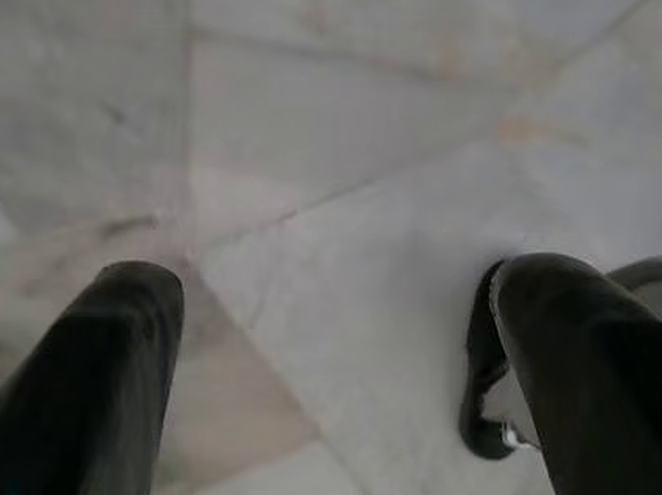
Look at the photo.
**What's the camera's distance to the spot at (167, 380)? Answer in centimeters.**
~9.2 centimeters

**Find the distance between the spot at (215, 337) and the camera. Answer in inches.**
~25.7 inches

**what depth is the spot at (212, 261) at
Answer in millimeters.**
~653 millimeters

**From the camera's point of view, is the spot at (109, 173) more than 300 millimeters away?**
yes

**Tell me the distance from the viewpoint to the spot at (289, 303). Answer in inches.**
~25.3 inches

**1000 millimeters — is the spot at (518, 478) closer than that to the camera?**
yes

